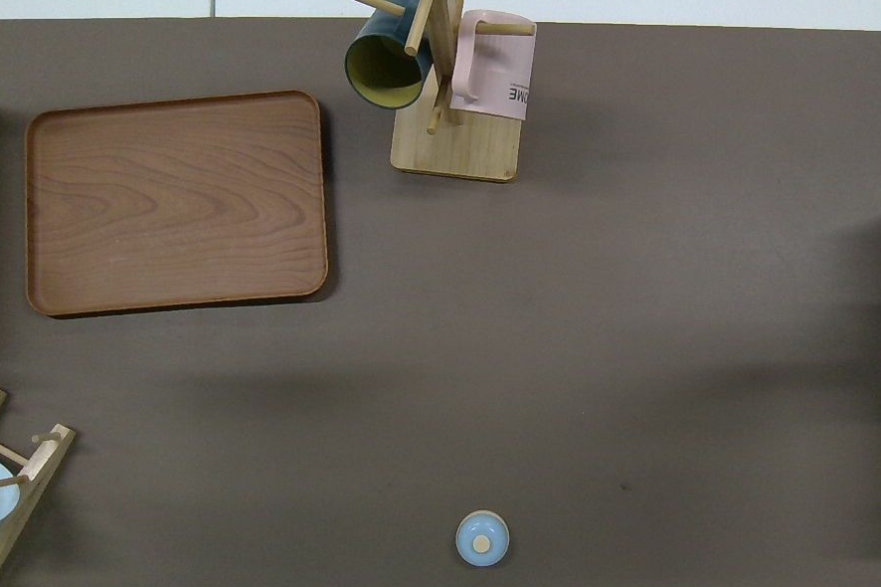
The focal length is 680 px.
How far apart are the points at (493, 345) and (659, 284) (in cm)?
22.3
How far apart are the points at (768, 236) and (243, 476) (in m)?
0.72
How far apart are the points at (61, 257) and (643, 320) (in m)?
0.73
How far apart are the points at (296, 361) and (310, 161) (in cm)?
25.3
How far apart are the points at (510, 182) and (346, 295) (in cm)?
25.3
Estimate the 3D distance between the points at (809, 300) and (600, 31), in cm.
43.8
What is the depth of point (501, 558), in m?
0.82
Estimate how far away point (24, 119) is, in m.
0.87
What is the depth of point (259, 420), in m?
0.84
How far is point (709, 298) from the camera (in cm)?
85.5
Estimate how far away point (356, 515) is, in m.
0.84
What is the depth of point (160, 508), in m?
0.82
